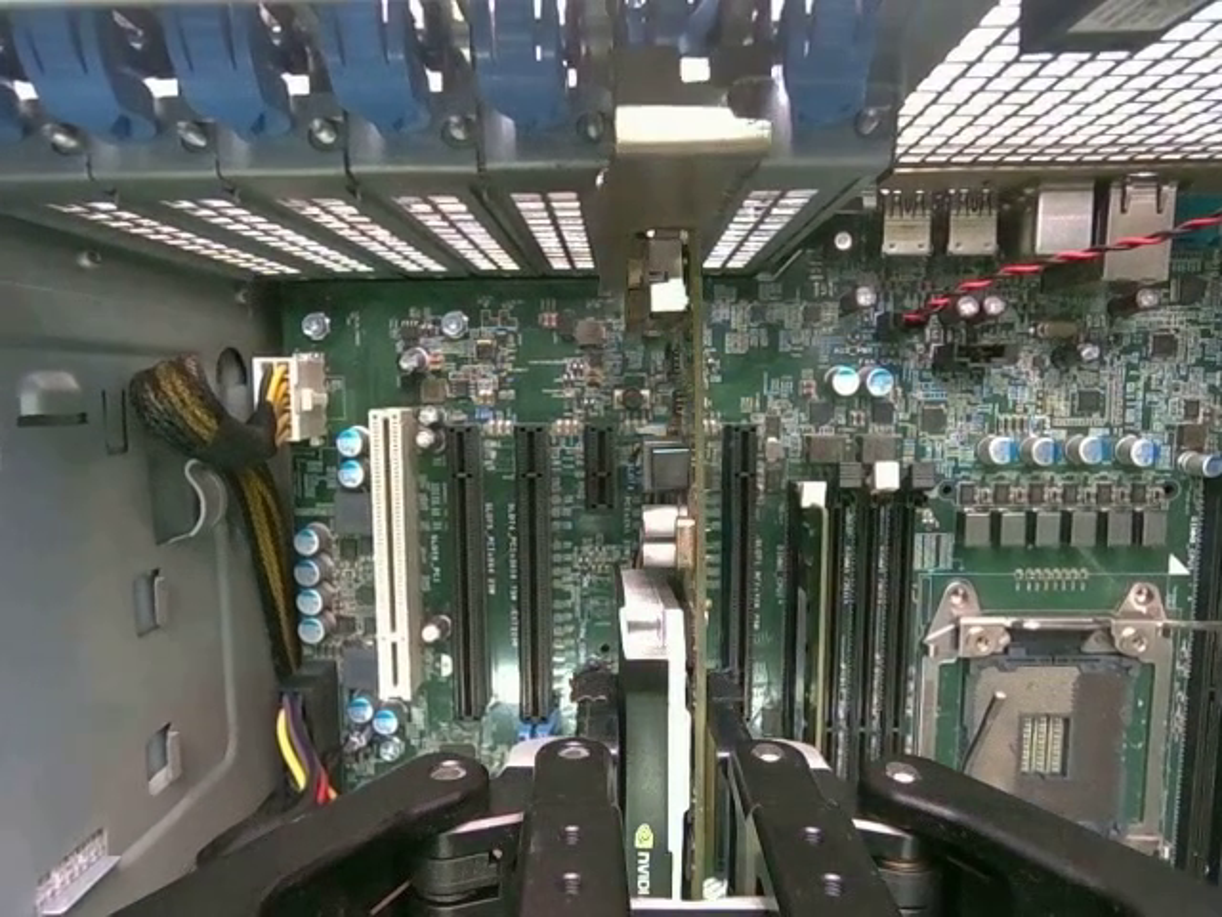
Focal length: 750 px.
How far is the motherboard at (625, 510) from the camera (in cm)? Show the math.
True size ≈ 27.5 cm
Edge pixels: (294, 488), (1201, 550)
Size in pixels = sqrt((1201 - 294)^2 + (550 - 488)^2) = 909 px
Distance = focal length * true size / size in pixels = 750 * 27.5 / 909 = 22.7 cm
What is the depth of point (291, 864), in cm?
8.0
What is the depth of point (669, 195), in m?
0.13
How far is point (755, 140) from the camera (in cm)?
11.2
